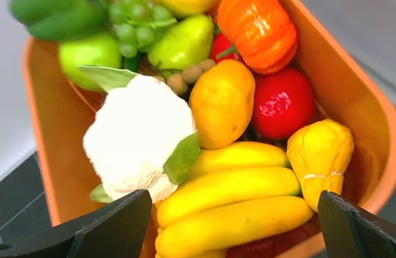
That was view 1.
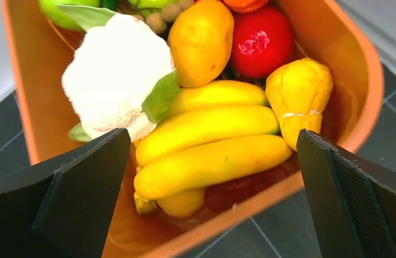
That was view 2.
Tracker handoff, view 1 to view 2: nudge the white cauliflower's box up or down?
up
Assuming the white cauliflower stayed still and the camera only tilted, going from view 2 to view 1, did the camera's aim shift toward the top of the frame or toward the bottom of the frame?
toward the top of the frame
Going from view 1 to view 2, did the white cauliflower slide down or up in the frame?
up
